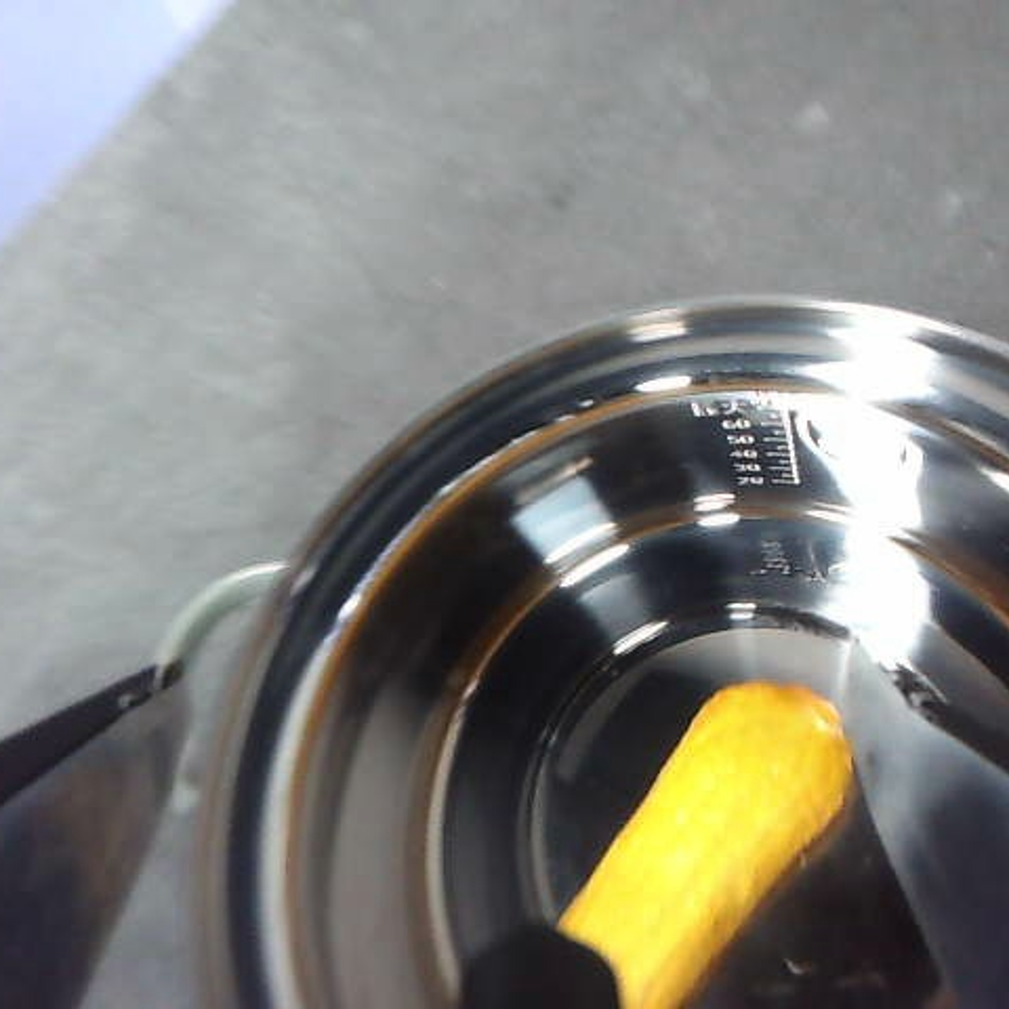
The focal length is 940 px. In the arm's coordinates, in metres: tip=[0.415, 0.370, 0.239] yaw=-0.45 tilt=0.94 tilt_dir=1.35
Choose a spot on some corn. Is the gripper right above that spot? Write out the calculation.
Corn: pixel (728, 833)
Going straight down, the gripper lands at: (670, 851)
Gap right in the image ≈ 0.014 m
Gap up in the image ≈ 0.003 m
Image right, in the arm's axes = (cos(yaw), sin(yaw)) = (cos(-0.45), sin(-0.45)) = (0.900, -0.435)
Image up, in the arm's axes = (-sin(yaw), cos(yaw)) = (0.435, 0.900)
Move = gap right × image right + gap up × image up = 0.014 × (0.900, -0.435) + 0.003 × (0.435, 0.900) = (0.014, -0.003) m
Goal = tip + move = (0.415, 0.370) + (0.014, -0.003) = (0.429, 0.367) m
Length of the move = √(0.014² + (-0.003)²) = 0.014 m
Lined up (within 0.02 m)? 0.014 < 0.02, so yes
